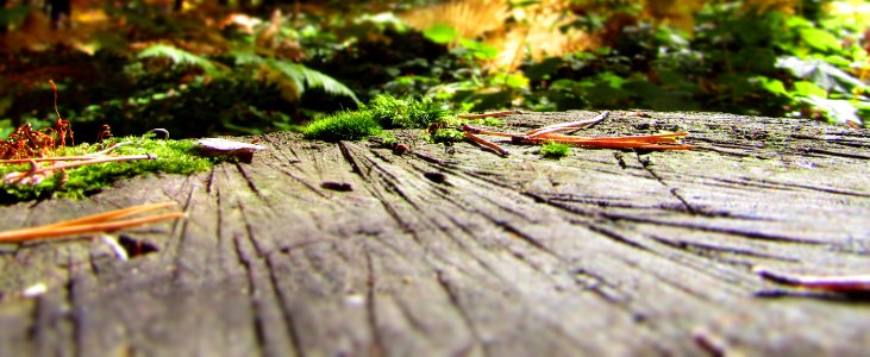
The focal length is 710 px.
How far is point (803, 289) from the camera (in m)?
0.12
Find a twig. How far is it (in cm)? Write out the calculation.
Location: (569, 125)
Edge pixels: (526, 135), (609, 114)
Apparent size = √((609 − 526)² + (135 − 114)²) = 86 px
Real size ≈ 2.8 cm
Distance = focal length × real size / apparent size = 710 × 2.8 / 86 = 23.1 cm
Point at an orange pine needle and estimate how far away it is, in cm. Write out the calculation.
Location: (488, 114)
Edge pixels: (456, 117), (521, 112)
Apparent size = √((521 − 456)² + (117 − 112)²) = 65 px
Real size ≈ 2.3 cm
Distance = focal length × real size / apparent size = 710 × 2.3 / 65 = 25.1 cm
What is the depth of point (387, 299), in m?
0.12
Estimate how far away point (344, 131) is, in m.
0.22
